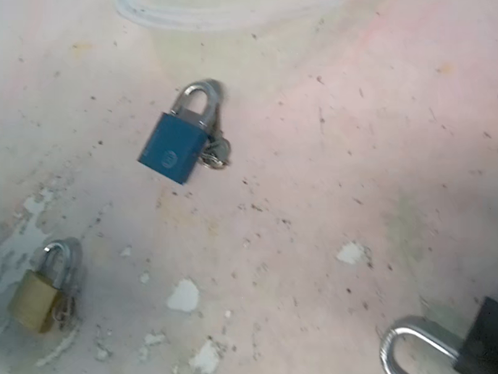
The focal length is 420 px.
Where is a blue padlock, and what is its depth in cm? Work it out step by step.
Location: (182, 133)
Edge pixels: (160, 173), (214, 80)
Size in the image = sqrt((214 - 160)^2 + (173 - 80)^2) = 108 px
Physical size ≈ 6.7 cm
Distance from the camera = focal length * physical size / size in the image = 420 * 6.7 / 108 = 26.1 cm
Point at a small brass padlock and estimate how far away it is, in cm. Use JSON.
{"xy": [37, 298], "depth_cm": 26.8}
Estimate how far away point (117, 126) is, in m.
0.304
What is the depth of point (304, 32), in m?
0.268
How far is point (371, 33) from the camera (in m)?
0.249
